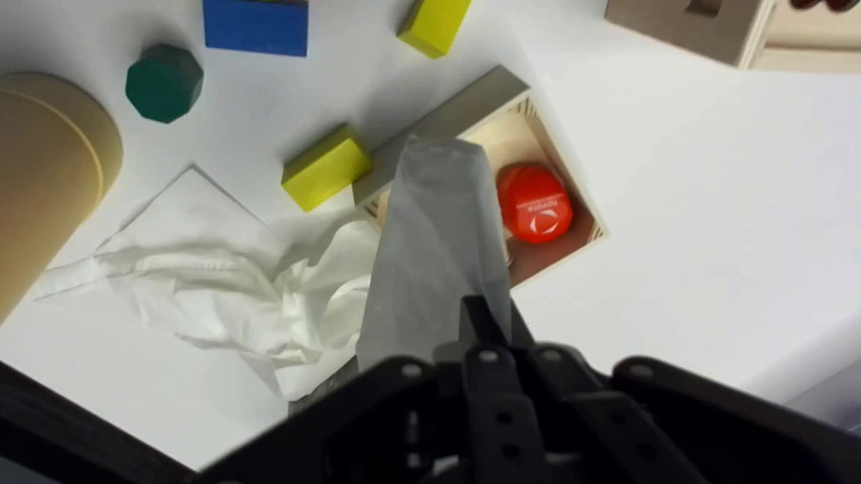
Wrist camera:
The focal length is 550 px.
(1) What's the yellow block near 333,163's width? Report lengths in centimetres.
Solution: 3.6 cm.
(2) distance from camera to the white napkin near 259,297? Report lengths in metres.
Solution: 0.398 m.
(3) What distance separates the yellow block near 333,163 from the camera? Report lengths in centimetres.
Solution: 38.0 cm.
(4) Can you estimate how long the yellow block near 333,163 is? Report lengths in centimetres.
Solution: 6.2 cm.
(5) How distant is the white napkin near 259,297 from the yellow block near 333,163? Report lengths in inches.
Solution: 4.3 in.
